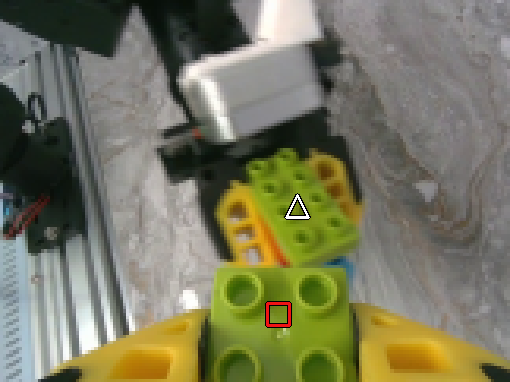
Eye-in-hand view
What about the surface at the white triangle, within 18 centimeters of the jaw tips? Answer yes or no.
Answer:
yes
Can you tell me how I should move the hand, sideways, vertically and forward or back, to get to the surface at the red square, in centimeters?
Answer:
0.0 left, 1.1 up, 0.7 back
